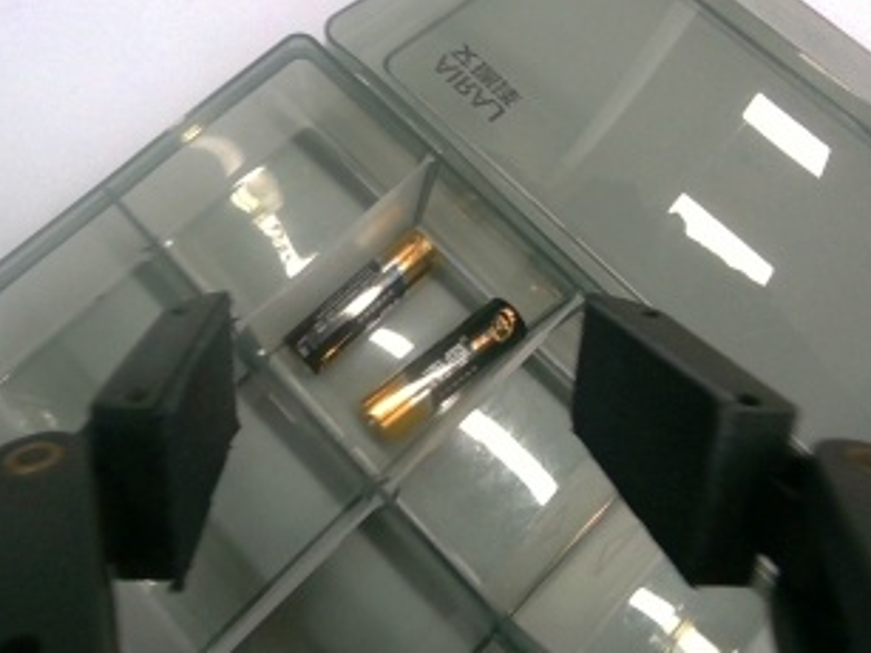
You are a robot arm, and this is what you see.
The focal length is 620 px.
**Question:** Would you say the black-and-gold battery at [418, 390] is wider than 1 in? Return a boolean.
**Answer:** False

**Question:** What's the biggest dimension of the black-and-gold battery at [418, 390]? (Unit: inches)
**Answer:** Approximately 1.9 in

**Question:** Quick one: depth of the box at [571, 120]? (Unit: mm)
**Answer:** Approximately 193 mm

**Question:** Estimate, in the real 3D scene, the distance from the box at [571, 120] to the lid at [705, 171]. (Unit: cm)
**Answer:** Approximately 4.4 cm

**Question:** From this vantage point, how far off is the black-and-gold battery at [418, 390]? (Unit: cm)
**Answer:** Approximately 16.2 cm

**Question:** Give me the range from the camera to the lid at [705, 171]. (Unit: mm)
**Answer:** Approximately 191 mm

